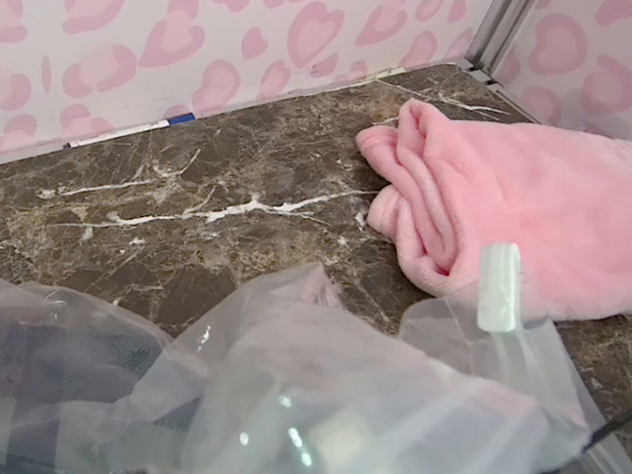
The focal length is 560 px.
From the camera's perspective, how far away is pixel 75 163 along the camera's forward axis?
48.2 cm

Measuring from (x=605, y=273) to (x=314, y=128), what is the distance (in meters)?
0.272

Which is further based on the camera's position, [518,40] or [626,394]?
[518,40]

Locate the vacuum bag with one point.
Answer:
(323, 468)

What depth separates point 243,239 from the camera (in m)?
0.488

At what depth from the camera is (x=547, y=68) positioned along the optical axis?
820 millimetres

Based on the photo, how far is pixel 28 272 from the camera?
397 millimetres

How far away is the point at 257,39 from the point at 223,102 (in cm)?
7.7

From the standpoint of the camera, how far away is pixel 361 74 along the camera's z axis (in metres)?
0.743

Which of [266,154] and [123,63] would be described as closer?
[123,63]

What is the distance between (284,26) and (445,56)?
296mm

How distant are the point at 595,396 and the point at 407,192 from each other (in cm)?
19.0

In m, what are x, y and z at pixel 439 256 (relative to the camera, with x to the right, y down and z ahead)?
(0.088, 0.012, 0.493)

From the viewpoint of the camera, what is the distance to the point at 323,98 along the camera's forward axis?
65.8cm

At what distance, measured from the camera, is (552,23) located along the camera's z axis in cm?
79.9

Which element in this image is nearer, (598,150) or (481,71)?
(598,150)

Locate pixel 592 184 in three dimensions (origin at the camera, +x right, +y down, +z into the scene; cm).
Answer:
(22.4, -4.7, 57.6)

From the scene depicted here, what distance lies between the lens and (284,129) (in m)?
0.602
